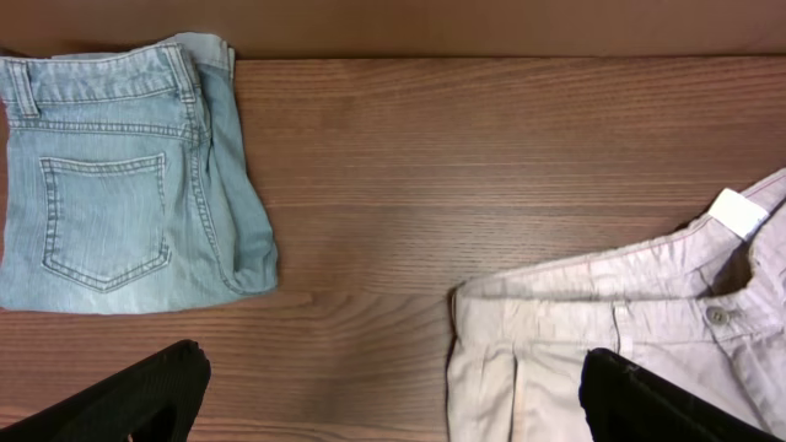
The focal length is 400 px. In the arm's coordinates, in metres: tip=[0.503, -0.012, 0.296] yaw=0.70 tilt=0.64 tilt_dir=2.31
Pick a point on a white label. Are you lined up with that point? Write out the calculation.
White label: pixel (735, 210)
Spot straight below the gripper: (403, 313)
Offset right in the picture ≈ 0.327 m
Offset up in the picture ≈ 0.101 m
Picture right, in the arm's axes = (cos(yaw), sin(yaw)) = (cos(0.70), sin(0.70)) = (0.765, 0.644)
Picture up, in the arm's axes = (-sin(yaw), cos(yaw)) = (-0.644, 0.765)
Move = offset right × picture right + offset up × picture up = 0.327 × (0.765, 0.644) + 0.101 × (-0.644, 0.765) = (0.185, 0.288) m
Goal = tip + move = (0.503, -0.012) + (0.185, 0.288) = (0.688, 0.276) m
Length of the move = √(0.185² + 0.288²) = 0.342 m
Lined up (within 0.02 m)? 0.342 ≥ 0.02, so no
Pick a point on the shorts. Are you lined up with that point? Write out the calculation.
Shorts: pixel (672, 300)
Spot straight below the gripper: (403, 313)
Offset right in the picture ≈ 0.259 m
Offset up in the picture ≈ 0.014 m
Picture right, in the arm's axes = (cos(yaw), sin(yaw)) = (cos(0.70), sin(0.70)) = (0.765, 0.644)
Picture up, in the arm's axes = (-sin(yaw), cos(yaw)) = (-0.644, 0.765)
Move = offset right × picture right + offset up × picture up = 0.259 × (0.765, 0.644) + 0.014 × (-0.644, 0.765) = (0.189, 0.178) m
Goal = tip + move = (0.503, -0.012) + (0.189, 0.178) = (0.692, 0.166) m
Length of the move = √(0.189² + 0.178²) = 0.260 m
Lined up (within 0.02 m)? 0.260 ≥ 0.02, so no
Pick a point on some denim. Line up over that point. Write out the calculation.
Denim: pixel (140, 233)
Spot straight below the gripper: (403, 313)
Offset right in the picture ≈ -0.255 m
Offset up in the picture ≈ 0.075 m
Picture right, in the arm's axes = (cos(yaw), sin(yaw)) = (cos(0.70), sin(0.70)) = (0.765, 0.644)
Picture up, in the arm's axes = (-sin(yaw), cos(yaw)) = (-0.644, 0.765)
Move = offset right × picture right + offset up × picture up = -0.255 × (0.765, 0.644) + 0.075 × (-0.644, 0.765) = (-0.243, -0.107) m
Goal = tip + move = (0.503, -0.012) + (-0.243, -0.107) = (0.260, -0.119) m
Length of the move = √((-0.243)² + (-0.107)²) = 0.266 m
Lined up already (within 0.02 m)? 0.266 ≥ 0.02, so no
